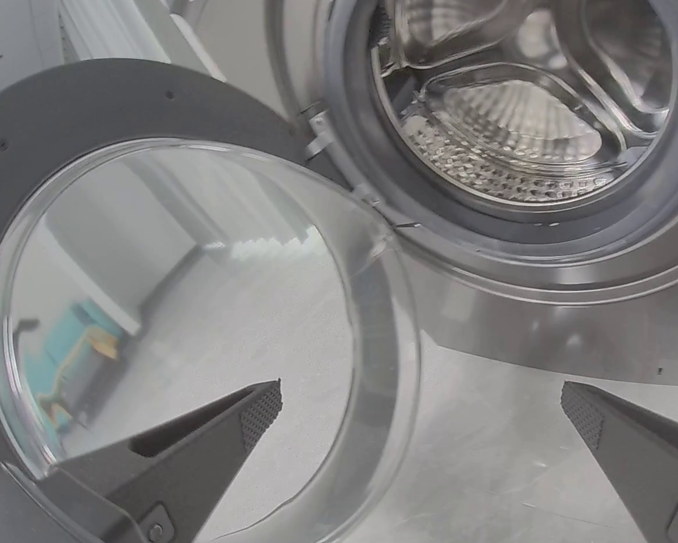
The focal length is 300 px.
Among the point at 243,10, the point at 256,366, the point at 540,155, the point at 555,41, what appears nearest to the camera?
the point at 243,10

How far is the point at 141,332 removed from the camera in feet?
7.839

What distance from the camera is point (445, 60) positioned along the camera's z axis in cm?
42.0

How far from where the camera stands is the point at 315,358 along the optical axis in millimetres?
920

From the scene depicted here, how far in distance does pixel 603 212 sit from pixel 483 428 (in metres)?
0.423

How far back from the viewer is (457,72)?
0.422 meters

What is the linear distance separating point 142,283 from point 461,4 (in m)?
3.340

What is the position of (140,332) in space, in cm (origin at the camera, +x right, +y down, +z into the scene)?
(-164.2, 51.7, 236.2)

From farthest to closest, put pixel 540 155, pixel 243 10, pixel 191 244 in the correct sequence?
1. pixel 191 244
2. pixel 540 155
3. pixel 243 10

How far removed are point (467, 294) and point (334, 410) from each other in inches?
19.41

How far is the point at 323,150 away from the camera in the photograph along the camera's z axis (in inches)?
12.96

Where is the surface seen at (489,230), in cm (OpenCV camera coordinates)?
(16.5, -4.3, 30.5)

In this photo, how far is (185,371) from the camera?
142.7cm

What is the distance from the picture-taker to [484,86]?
1.345 ft

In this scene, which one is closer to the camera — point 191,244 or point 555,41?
point 555,41

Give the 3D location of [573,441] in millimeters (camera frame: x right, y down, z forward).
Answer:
(335, 277, 345)

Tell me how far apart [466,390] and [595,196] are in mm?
442

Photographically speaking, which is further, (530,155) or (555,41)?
(530,155)

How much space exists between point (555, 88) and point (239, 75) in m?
0.452

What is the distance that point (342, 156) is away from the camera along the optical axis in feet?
1.073

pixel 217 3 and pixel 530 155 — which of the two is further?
pixel 530 155

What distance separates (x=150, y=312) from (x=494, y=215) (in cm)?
321.9

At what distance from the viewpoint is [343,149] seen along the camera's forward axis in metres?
0.320
